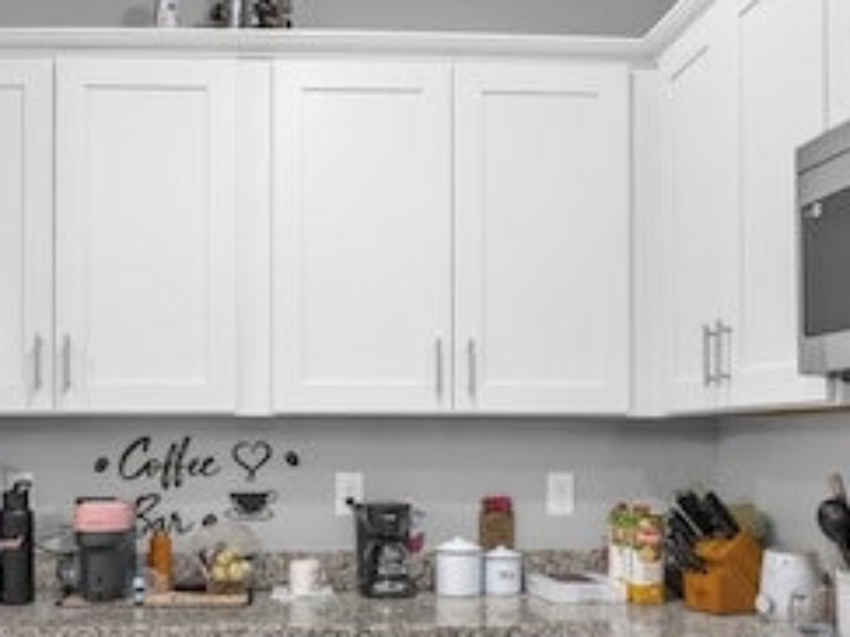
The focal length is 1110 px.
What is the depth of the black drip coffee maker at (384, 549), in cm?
301.2
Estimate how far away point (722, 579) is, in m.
2.71
